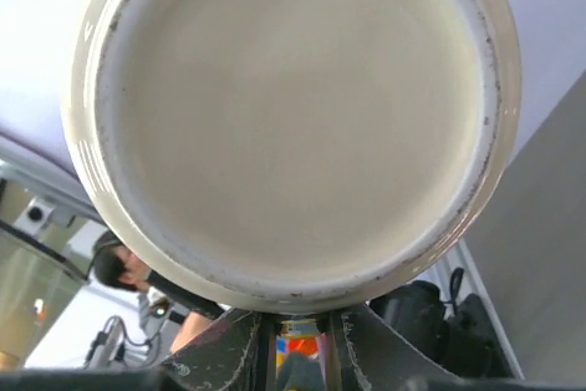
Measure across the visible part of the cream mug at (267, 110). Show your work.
True size ≈ 8.3 cm
Edges: (62, 110), (516, 110)
Apparent size = 516 - 62 = 454 px
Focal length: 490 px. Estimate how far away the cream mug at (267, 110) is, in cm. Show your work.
Distance = focal length * true size / apparent size = 490 * 8.3 / 454 = 9.0 cm
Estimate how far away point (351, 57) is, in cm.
8.4
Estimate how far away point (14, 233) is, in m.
0.69
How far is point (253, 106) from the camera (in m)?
0.09
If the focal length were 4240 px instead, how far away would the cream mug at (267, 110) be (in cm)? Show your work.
Distance = focal length * true size / apparent size = 4240 * 8.3 / 454 = 77.5 cm
